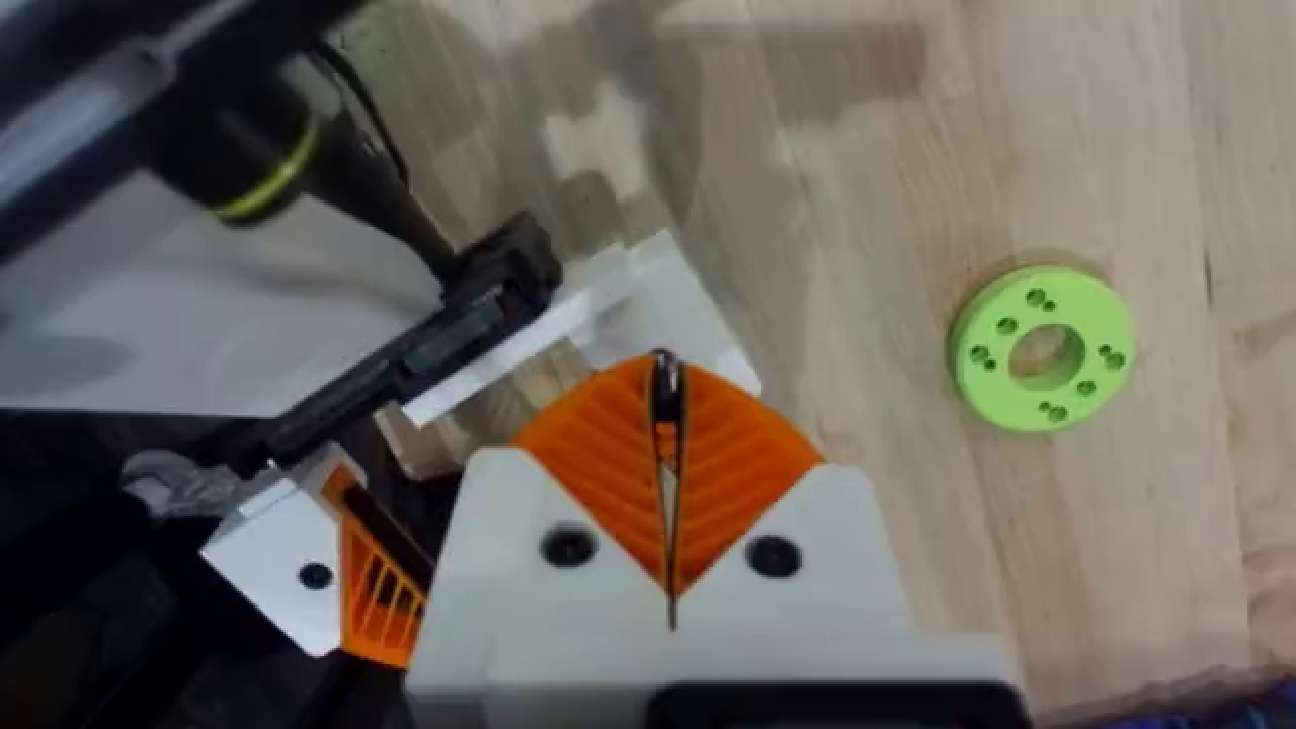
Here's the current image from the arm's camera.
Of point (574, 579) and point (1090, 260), point (574, 579) is higher.
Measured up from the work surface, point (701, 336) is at 17.6 centimetres.
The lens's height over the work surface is 37.7 centimetres.
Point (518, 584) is 30.7 centimetres above the work surface.
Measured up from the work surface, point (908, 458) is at 0.0 centimetres.
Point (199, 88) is 29.1 centimetres above the work surface.
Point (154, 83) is 29.4 centimetres above the work surface.
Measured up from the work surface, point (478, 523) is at 29.7 centimetres.
